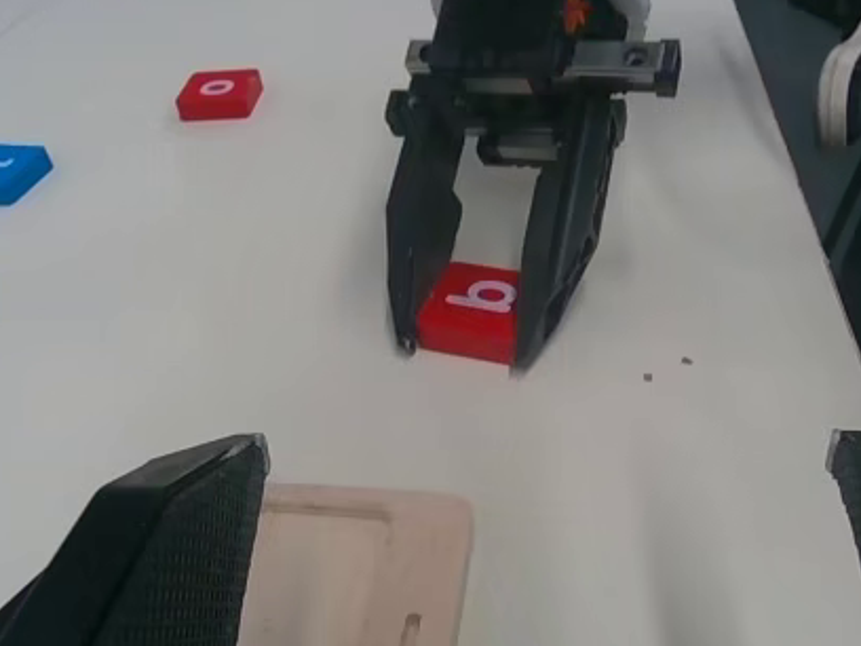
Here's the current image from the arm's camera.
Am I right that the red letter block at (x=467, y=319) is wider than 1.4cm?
yep
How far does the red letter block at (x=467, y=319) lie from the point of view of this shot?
The z-distance from the camera to the red letter block at (x=467, y=319) is 23.8cm.
